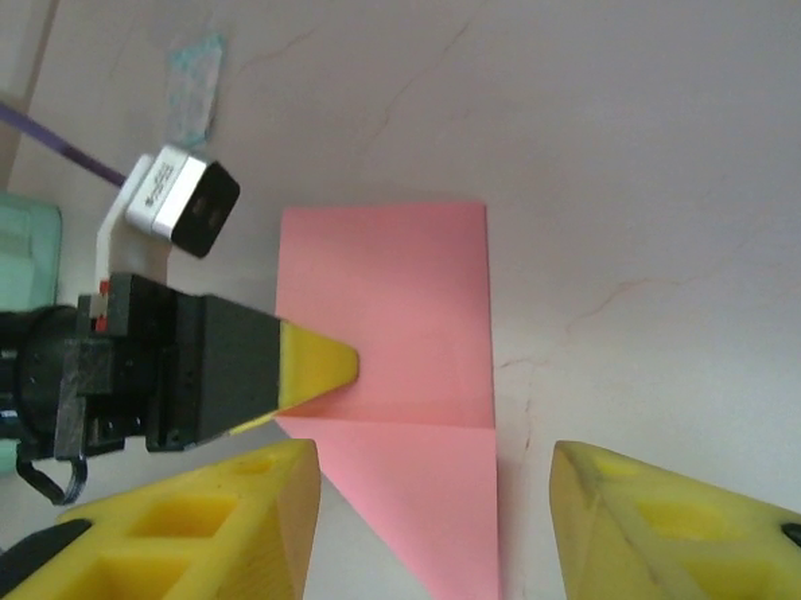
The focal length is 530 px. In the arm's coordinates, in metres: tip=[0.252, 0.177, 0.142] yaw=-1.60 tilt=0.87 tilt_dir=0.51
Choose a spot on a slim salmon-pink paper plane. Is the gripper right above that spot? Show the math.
Slim salmon-pink paper plane: pixel (391, 280)
Spot straight below the gripper: (613, 438)
Offset right in the picture ≈ -0.090 m
Offset up in the picture ≈ 0.068 m
Picture right, in the arm's axes = (cos(yaw), sin(yaw)) = (cos(-1.60), sin(-1.60)) = (-0.029, -1.000)
Picture up, in the arm's axes = (-sin(yaw), cos(yaw)) = (1.000, -0.029)
Move = offset right · picture right + offset up · picture up = -0.090 · (-0.029, -1.000) + 0.068 · (1.000, -0.029) = (0.071, 0.088) m
Target = tip + move = (0.252, 0.177) + (0.071, 0.088) = (0.323, 0.265) m
Length of the move = √(0.071² + 0.088²) = 0.113 m
Lined up (within 0.02 m)? 0.113 ≥ 0.02, so no
